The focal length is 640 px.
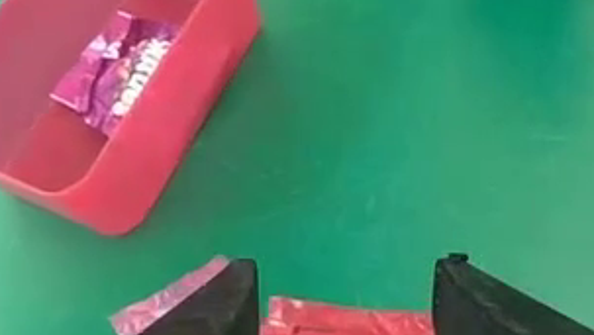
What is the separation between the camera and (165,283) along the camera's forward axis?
12.79 inches

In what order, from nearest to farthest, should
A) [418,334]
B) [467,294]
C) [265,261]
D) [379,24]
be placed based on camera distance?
[467,294], [418,334], [265,261], [379,24]

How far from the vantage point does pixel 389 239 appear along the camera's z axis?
1.015 ft

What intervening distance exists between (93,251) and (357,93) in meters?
0.170

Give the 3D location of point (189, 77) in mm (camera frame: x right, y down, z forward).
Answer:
(-57, -48, 336)

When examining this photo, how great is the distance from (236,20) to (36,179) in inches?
5.96

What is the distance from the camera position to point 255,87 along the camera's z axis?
14.82 inches

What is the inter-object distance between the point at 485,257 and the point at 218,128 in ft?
0.539

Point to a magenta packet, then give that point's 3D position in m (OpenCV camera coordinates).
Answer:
[118, 65], at (-0.109, -0.063, 0.389)

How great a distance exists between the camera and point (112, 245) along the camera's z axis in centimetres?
34.3

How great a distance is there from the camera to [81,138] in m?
0.385

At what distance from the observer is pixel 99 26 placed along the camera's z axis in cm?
42.2

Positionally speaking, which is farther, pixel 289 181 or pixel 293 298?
pixel 289 181

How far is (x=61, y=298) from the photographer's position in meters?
0.334

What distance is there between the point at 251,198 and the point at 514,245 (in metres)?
0.134

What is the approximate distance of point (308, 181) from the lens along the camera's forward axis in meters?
0.336

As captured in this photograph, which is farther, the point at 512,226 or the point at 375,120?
the point at 375,120

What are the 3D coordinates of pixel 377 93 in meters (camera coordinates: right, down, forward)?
(0.045, -0.041, 0.354)
